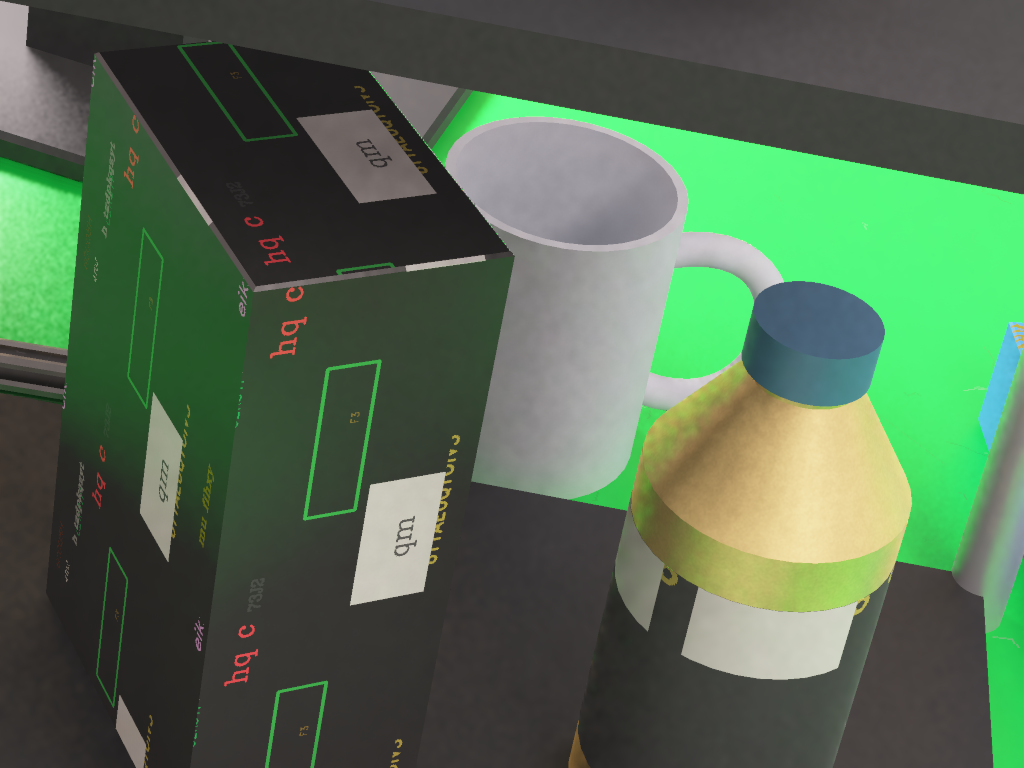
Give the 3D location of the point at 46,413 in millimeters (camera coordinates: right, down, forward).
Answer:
(-130, 8, 821)

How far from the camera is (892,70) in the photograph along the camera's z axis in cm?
50.2

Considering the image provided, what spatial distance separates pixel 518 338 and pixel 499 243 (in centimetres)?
18.6

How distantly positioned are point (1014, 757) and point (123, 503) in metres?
0.256

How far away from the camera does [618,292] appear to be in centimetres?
80.8

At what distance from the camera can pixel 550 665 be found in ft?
2.525

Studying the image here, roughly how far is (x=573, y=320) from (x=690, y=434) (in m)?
0.146

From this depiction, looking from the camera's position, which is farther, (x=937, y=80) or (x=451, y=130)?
(x=451, y=130)

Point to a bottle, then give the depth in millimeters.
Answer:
(752,554), 656 millimeters

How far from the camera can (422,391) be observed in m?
0.639

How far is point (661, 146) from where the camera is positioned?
1.020m

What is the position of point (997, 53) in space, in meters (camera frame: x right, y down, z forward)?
(0.085, -0.058, 0.514)

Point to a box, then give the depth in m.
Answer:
(266, 409), 0.621 m

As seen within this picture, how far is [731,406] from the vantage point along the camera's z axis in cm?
66.2

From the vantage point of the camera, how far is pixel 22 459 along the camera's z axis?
803 mm

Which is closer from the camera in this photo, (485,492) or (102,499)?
(102,499)

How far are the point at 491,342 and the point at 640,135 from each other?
39.5cm

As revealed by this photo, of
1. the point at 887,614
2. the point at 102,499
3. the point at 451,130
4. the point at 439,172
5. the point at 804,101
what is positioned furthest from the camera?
the point at 451,130

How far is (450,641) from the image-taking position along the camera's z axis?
77.1cm
